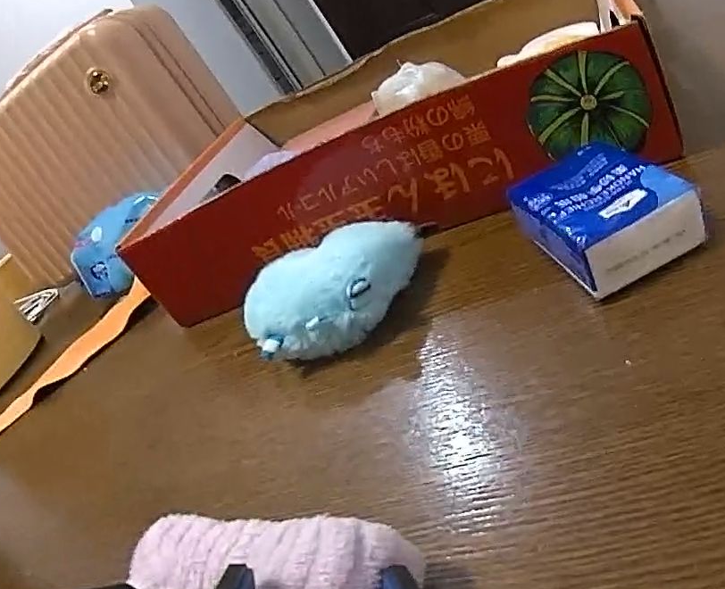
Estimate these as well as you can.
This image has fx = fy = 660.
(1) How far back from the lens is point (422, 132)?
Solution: approximately 31.2 cm
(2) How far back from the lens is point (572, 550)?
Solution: approximately 15.7 cm
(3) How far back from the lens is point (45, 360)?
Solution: approximately 58.3 cm
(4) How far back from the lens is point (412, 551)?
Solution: approximately 14.0 cm
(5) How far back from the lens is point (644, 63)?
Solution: approximately 26.5 cm
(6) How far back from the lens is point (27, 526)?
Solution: approximately 33.0 cm
